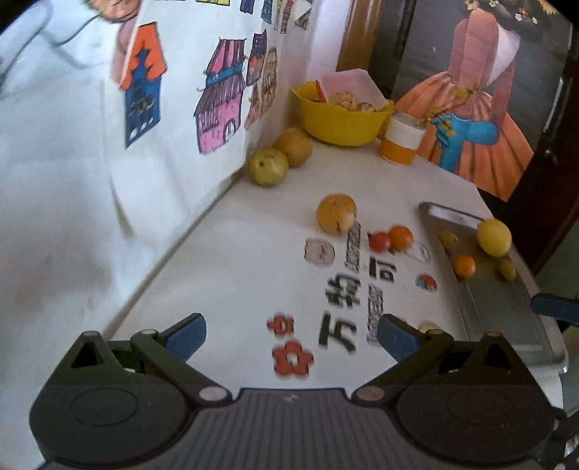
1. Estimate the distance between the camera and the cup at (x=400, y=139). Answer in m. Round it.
0.48 metres.
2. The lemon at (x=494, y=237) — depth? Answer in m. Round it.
It's about 0.31 metres away.
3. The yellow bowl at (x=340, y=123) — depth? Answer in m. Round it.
About 0.45 metres from the camera.
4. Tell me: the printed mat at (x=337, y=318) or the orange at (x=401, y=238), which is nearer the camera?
The nearer one is the printed mat.
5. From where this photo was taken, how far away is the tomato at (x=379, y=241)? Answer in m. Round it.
About 0.29 metres.
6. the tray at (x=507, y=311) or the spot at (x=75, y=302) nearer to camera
The spot at (x=75, y=302) is nearer the lens.
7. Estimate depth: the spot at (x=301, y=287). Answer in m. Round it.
That's 0.24 metres.
